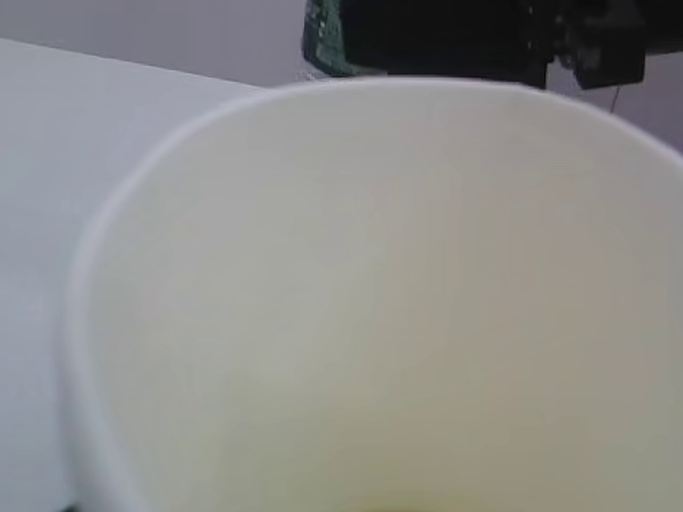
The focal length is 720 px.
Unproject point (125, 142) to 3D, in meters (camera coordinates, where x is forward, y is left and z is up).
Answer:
(0.467, 0.137, 0.072)

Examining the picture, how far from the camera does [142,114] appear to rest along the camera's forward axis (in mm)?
503

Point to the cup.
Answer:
(417, 359)

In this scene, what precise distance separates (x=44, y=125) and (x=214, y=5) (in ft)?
1.70

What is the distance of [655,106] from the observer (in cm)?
185.8

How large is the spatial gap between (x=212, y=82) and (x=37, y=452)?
357 millimetres

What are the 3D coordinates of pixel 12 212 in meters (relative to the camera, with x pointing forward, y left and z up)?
(0.393, 0.172, 0.023)

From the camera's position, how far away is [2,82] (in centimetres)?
52.8

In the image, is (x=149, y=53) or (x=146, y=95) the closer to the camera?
(x=146, y=95)

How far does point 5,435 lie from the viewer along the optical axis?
0.27m

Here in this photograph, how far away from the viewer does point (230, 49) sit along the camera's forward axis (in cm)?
100.8

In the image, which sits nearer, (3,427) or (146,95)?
(3,427)

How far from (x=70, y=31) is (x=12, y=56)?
16.8 cm

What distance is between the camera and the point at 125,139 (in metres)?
0.47

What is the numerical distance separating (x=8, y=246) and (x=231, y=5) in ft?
2.30

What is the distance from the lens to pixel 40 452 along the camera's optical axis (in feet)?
0.88

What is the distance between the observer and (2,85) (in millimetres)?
523
